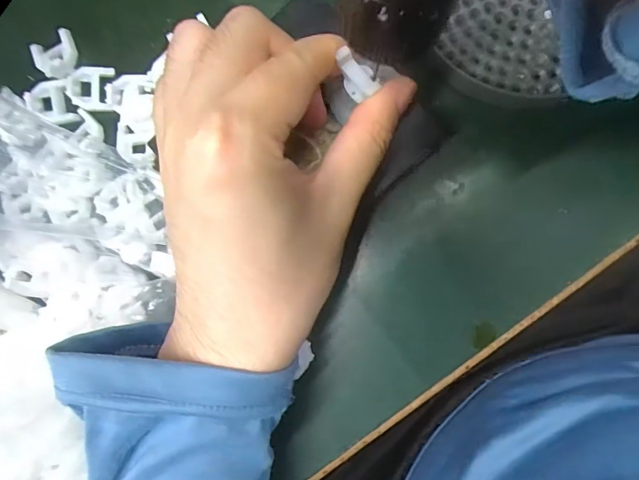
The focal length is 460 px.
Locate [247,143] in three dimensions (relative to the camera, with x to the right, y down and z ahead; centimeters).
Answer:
(-2.1, -2.8, 13.2)

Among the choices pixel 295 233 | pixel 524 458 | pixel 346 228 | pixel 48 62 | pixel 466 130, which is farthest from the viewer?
pixel 524 458

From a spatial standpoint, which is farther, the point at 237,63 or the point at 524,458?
the point at 524,458

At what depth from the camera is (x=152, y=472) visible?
6.74 inches

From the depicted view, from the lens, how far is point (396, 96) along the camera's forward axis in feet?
0.570

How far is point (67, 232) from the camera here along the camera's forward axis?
0.231 metres

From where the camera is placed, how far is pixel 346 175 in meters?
0.170

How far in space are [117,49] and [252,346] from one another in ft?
0.600

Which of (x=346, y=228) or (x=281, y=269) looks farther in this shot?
(x=346, y=228)

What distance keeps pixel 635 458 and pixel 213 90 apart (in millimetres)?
277

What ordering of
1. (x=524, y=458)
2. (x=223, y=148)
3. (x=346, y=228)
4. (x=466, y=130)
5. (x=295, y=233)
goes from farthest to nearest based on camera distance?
(x=524, y=458)
(x=466, y=130)
(x=346, y=228)
(x=295, y=233)
(x=223, y=148)

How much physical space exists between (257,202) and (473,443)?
0.265 metres

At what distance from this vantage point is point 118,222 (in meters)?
0.234

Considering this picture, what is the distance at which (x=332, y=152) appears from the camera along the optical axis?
169 mm

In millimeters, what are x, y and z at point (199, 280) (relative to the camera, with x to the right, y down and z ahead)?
(-41, 14, 159)

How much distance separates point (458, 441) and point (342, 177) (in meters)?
0.248

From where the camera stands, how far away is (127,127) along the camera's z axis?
0.231m

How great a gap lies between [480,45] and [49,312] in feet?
0.775

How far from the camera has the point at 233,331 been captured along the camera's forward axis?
0.155 meters

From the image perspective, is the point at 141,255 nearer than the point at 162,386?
No

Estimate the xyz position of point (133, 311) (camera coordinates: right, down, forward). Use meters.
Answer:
(-0.083, 0.032, 0.205)

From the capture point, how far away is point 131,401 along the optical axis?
161 mm

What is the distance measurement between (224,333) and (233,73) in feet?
0.286
